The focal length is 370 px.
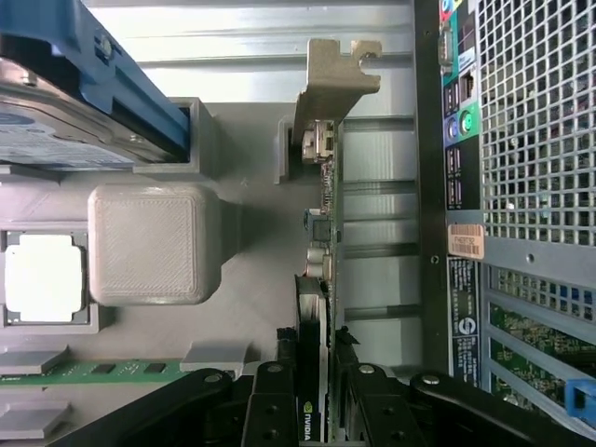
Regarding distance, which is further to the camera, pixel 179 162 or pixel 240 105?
pixel 240 105

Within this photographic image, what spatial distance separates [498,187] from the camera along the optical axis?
164 millimetres

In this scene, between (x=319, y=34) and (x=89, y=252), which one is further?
(x=319, y=34)

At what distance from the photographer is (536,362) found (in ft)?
0.718

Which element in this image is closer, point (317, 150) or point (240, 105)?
point (317, 150)

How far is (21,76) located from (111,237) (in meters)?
0.040

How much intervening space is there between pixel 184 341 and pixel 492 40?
231mm

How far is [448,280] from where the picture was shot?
21.8 centimetres

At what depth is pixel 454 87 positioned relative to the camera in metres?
0.198

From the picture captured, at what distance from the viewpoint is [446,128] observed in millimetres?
209

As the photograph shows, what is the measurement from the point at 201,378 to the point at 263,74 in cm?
18.9

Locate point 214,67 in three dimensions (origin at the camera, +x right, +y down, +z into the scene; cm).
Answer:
(-5.1, -10.0, 22.7)

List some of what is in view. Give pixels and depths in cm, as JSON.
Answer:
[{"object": "computer case", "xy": [521, 139], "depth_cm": 14.8}, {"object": "gpu", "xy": [325, 232], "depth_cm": 14.7}, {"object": "grey holder", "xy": [252, 307], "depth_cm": 22.8}]

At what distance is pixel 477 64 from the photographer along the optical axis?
177mm

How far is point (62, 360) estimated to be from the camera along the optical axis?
21.8 cm

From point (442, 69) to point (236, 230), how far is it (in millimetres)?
151

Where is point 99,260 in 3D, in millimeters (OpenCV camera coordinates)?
(-46, 8, 84)

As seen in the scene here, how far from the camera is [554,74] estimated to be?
12.8cm
